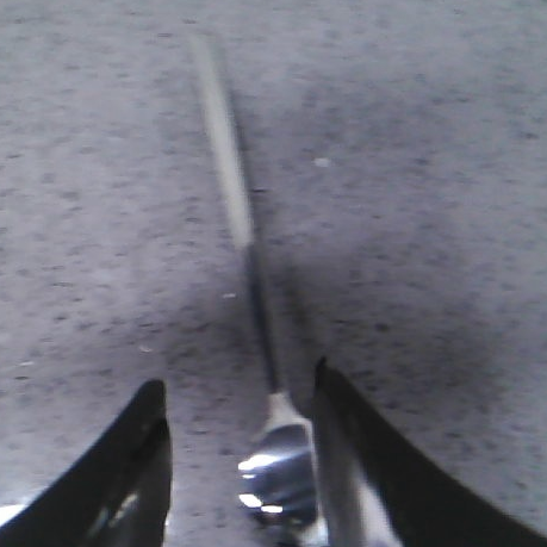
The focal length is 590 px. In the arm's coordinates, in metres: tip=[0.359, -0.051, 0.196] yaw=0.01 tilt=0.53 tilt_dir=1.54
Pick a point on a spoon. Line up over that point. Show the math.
Spoon: pixel (278, 474)
Spot straight below the gripper: (239, 394)
Gap right in the image ≈ 0.012 m
Gap up in the image ≈ -0.026 m
Image right, in the arm's axes = (cos(yaw), sin(yaw)) = (cos(0.01), sin(0.01)) = (1.000, 0.010)
Image up, in the arm's axes = (-sin(yaw), cos(yaw)) = (-0.010, 1.000)
Move = gap right × image right + gap up × image up = 0.012 × (1.000, 0.010) + (-0.026) × (-0.010, 1.000) = (0.012, -0.026) m
Target = tip + move = (0.359, -0.051) + (0.012, -0.026) = (0.371, -0.077) m
Distance to move = √(0.012² + (-0.026)²) = 0.029 m
Already lined up (within 0.02 m)? 0.029 ≥ 0.02, so no
